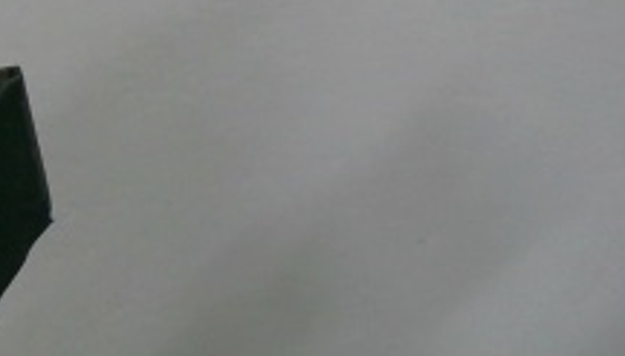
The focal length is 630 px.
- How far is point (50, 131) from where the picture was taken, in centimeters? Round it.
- 17 centimeters
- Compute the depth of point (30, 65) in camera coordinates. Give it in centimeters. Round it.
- 18 centimeters
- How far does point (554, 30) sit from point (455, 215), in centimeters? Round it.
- 7 centimeters
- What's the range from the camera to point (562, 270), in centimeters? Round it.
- 16 centimeters
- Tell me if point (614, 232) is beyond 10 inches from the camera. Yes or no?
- no
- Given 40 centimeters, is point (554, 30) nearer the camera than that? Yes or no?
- yes
